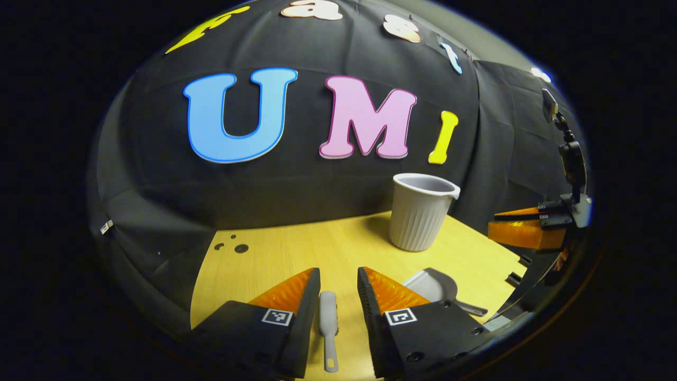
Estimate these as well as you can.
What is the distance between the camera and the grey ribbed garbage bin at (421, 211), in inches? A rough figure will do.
It's 16 inches away.
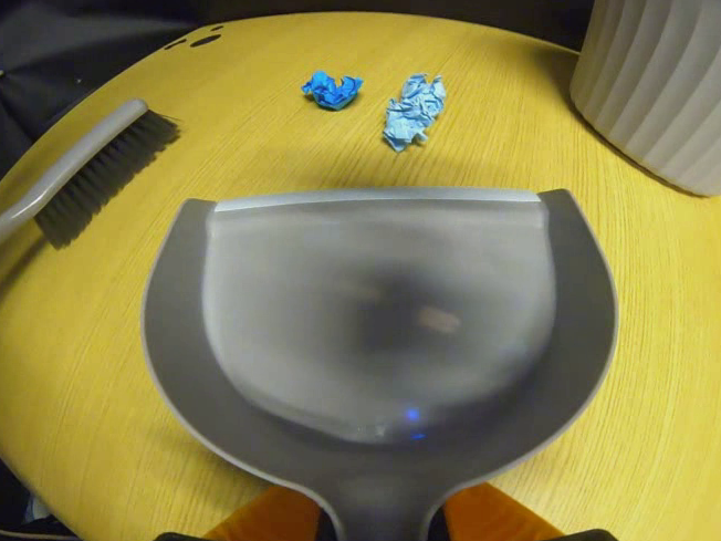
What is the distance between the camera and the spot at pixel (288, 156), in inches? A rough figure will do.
It's 9 inches away.
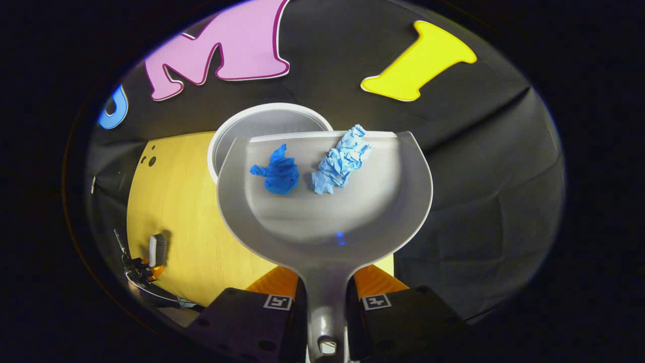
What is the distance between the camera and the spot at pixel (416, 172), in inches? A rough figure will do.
It's 6 inches away.
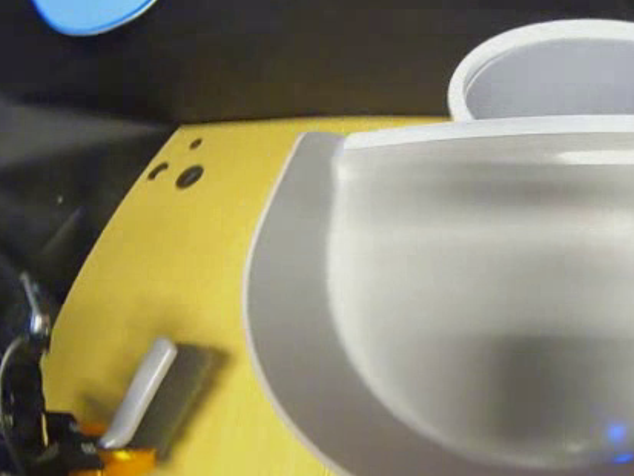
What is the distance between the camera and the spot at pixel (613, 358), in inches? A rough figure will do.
It's 5 inches away.
